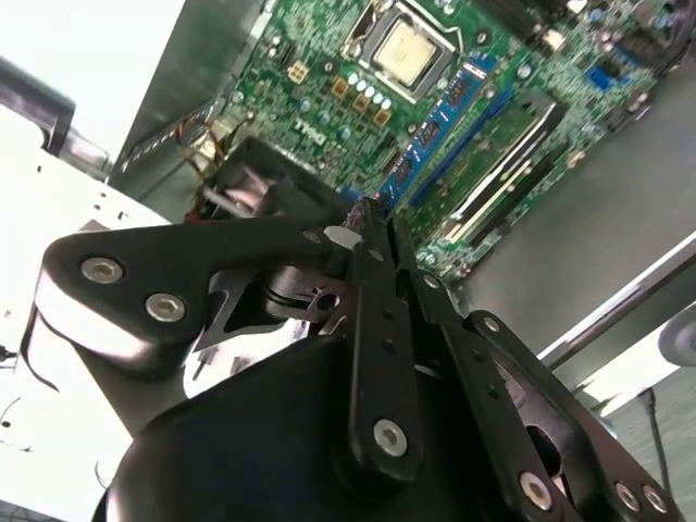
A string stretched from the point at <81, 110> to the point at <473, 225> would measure 28.1 cm.
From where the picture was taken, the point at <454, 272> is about 38.4 cm away.
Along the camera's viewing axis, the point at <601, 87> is 29.7 cm out.
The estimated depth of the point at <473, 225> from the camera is 35.6 cm.
